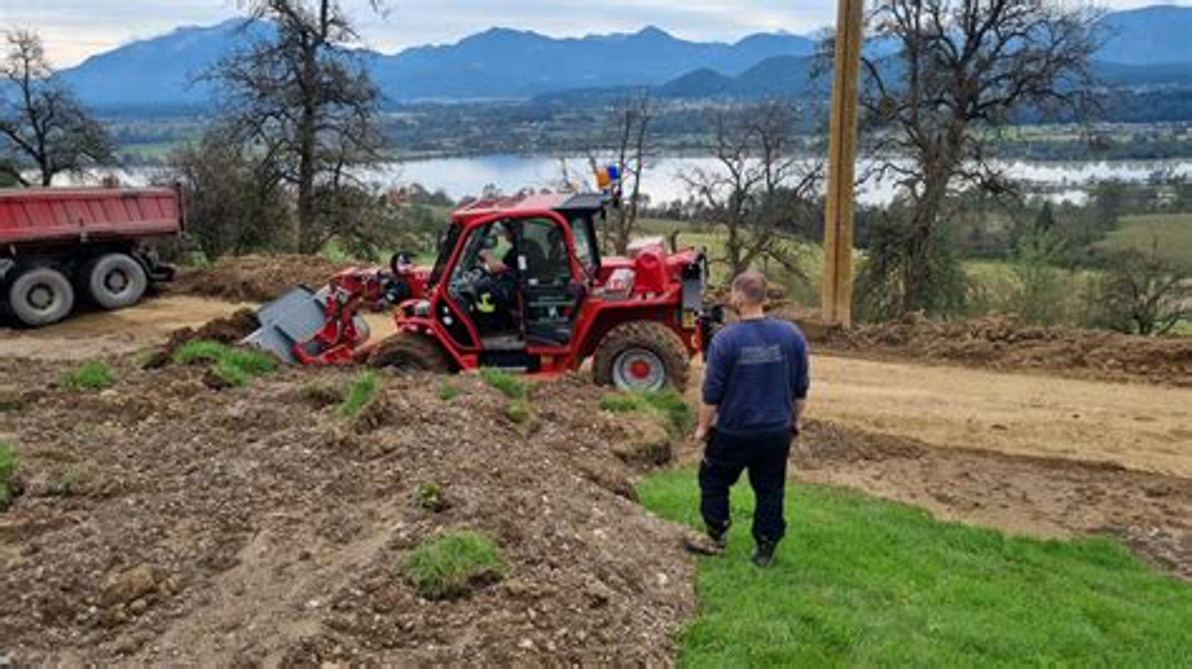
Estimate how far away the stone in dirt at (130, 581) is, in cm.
594.7
